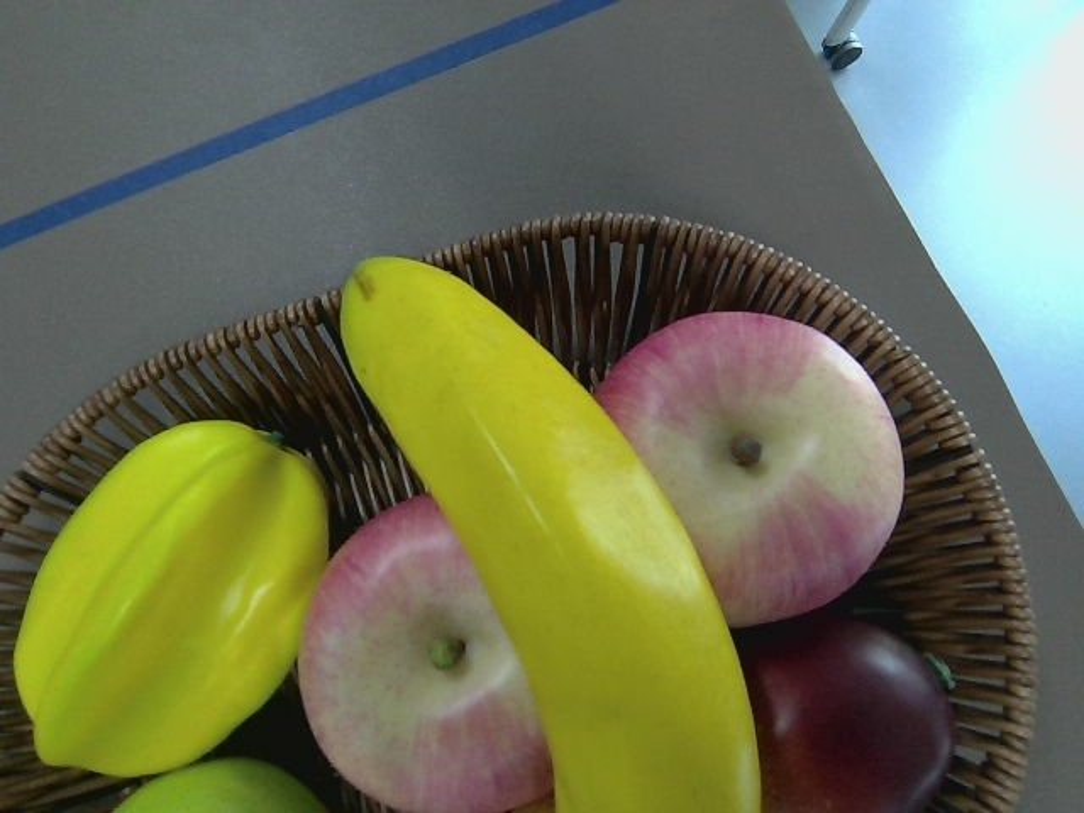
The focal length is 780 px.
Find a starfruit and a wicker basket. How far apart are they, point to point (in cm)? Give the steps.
Starfruit: at (168, 593), depth ≈ 19.7 cm
Wicker basket: at (680, 273), depth ≈ 24.7 cm
Offset in the image plane ≈ 16.4 cm
Depth offset = 24.7 - 19.7 = 5.0 cm
Distance = √(offset in the image plane² + depth offset²) = √(16.4² + 5.0²) = 17.1 cm
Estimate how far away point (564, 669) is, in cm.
15.3
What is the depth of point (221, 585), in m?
0.202
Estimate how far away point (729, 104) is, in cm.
29.6
